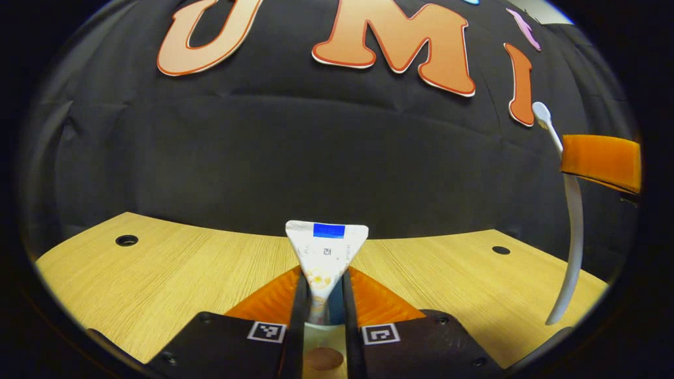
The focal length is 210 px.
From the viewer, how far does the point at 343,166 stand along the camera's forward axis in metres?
0.452

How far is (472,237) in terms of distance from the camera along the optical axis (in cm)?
54.1

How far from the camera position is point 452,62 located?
1.245ft

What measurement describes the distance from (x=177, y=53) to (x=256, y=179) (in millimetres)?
445

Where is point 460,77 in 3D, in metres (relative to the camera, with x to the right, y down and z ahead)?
(0.324, -0.317, 0.395)

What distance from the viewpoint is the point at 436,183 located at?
495mm

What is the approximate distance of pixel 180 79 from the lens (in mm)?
323

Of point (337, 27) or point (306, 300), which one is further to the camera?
point (337, 27)

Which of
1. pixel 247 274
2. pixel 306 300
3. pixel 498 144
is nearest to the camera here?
pixel 306 300

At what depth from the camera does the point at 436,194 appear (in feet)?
1.667

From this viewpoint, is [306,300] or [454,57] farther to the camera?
[454,57]

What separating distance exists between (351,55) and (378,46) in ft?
0.249

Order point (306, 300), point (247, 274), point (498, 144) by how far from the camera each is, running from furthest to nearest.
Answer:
point (498, 144) → point (247, 274) → point (306, 300)

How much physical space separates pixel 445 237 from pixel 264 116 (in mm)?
602

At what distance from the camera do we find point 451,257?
0.425 m

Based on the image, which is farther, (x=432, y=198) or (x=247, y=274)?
(x=432, y=198)

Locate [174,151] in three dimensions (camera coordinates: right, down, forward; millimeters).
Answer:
(-389, -100, 386)

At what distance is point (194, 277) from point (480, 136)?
74.7 centimetres

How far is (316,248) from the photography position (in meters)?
0.142

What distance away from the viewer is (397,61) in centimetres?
37.4

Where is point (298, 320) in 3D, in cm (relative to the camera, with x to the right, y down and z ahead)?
(-1.6, 6.8, 7.7)

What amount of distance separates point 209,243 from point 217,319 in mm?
413

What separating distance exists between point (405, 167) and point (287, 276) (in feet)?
1.352
